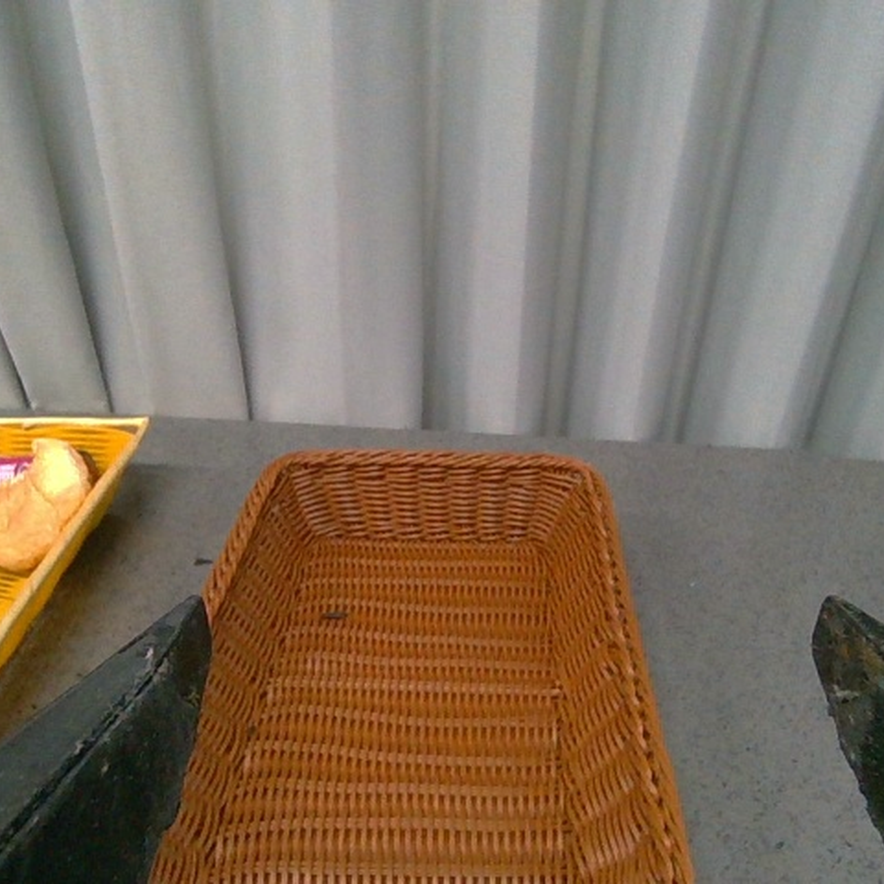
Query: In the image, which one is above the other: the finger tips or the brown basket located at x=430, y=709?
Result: the finger tips
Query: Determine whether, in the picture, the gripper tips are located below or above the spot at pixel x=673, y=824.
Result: above
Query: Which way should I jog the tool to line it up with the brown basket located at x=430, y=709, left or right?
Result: left
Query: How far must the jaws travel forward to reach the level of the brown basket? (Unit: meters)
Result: around 0.204 m
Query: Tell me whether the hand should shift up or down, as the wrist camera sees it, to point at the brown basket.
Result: down
